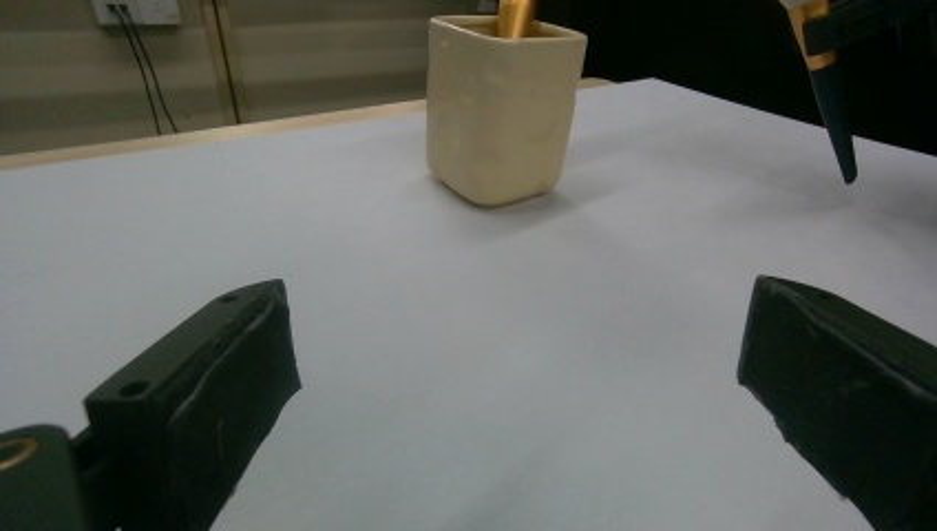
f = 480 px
After swapping the cream square cup with the gold ferrule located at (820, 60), is the gold ferrule on the left or right side of the cream square cup, as seen by the camera?
left

Moving leftward in the image from the gold ferrule, is the gripper heading away from or toward the cream square cup?
toward

